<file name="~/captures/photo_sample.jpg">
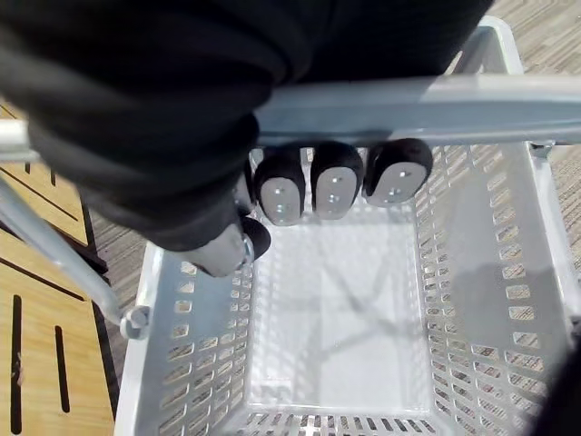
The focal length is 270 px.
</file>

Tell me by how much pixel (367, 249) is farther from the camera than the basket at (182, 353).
15.1 centimeters
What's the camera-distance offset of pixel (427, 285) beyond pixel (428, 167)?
22.0 centimeters
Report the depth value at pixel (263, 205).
10.0 centimeters
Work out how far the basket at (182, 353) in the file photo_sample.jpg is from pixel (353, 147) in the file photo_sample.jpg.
16.9 centimeters
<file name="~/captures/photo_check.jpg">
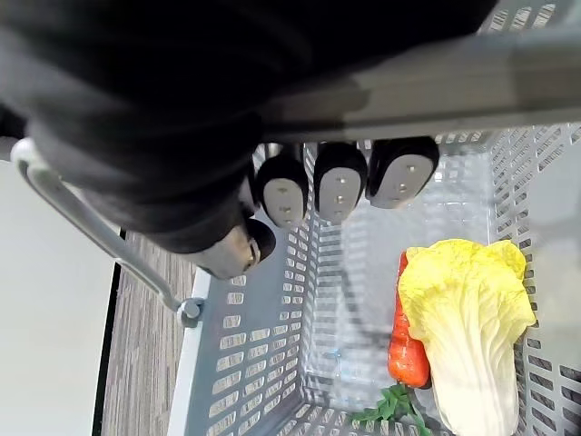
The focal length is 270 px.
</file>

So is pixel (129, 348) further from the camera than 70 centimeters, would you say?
Yep
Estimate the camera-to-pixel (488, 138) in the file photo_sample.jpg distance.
8.7 centimeters
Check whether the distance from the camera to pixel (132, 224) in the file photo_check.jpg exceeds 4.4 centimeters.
Yep
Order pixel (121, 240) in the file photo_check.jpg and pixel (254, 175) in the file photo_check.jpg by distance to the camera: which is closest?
Pixel (254, 175) in the file photo_check.jpg
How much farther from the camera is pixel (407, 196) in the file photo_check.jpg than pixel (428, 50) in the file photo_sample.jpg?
2.9 centimeters
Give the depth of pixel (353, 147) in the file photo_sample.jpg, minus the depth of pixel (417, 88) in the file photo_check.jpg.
3.1 centimeters
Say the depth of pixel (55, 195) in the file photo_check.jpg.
8.6 centimeters
